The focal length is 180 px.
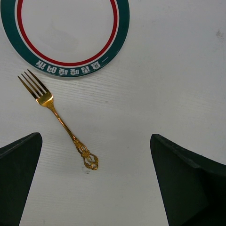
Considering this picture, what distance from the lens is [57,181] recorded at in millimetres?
317

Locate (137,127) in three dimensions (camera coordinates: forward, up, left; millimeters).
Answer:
(338, -26, -44)

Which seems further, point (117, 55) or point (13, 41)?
point (117, 55)

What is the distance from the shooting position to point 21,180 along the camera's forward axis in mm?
108

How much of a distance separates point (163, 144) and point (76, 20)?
0.272 meters

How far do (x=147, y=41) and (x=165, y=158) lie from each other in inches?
10.51

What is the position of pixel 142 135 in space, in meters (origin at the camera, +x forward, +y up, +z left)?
(0.341, -0.040, -0.054)

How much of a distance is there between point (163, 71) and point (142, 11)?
11.2cm

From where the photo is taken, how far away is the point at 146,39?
331mm

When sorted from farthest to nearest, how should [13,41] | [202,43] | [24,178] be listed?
[202,43] > [13,41] > [24,178]

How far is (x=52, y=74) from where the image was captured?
28.6cm

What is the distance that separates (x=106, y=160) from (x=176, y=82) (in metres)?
0.191

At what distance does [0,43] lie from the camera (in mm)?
286

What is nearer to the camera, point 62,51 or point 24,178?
point 24,178

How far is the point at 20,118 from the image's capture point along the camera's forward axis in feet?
0.980

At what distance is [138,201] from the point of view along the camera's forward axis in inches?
13.73

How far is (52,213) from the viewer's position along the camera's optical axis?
0.319m
